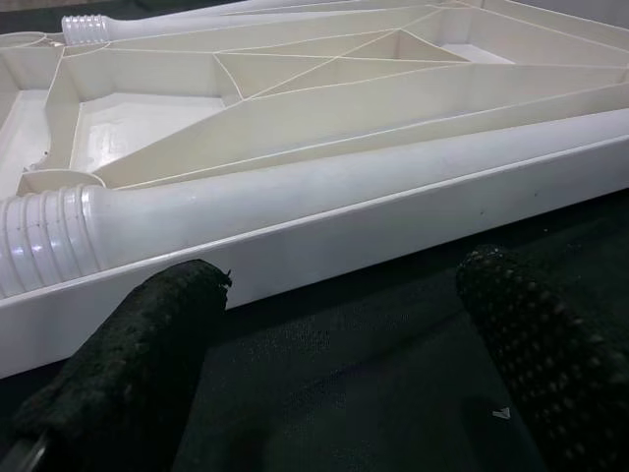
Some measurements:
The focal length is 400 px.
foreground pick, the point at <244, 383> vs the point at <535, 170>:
point at <244, 383>
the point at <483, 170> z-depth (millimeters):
144
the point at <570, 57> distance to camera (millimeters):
290
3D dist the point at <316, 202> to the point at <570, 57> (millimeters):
277
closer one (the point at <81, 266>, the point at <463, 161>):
point at <81, 266>
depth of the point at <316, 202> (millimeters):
126
